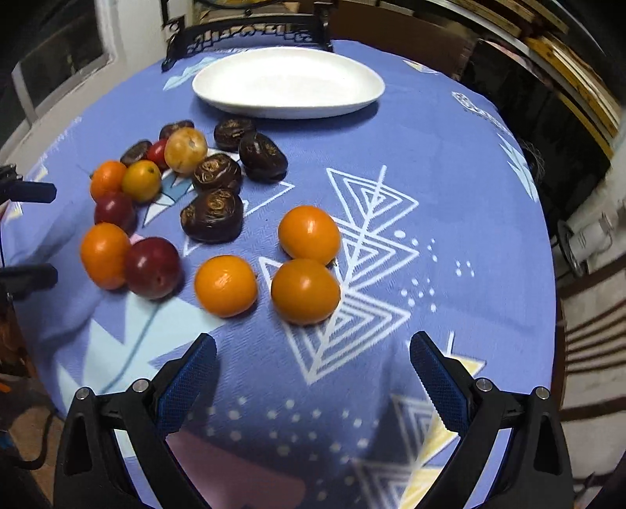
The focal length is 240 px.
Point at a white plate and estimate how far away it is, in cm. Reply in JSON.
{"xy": [268, 82], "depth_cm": 26.4}
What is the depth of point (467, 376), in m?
0.07
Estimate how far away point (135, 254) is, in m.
0.12
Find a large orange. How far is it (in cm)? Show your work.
Pixel: (307, 232)
Endpoints: (278, 226), (340, 240)
Apparent size = √((340 − 278)² + (240 − 226)²) = 64 px
Physical size ≈ 3.8 cm
Distance from the camera = focal length × physical size ÷ apparent size = 240 × 3.8 ÷ 64 = 14.2 cm
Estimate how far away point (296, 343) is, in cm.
13.6
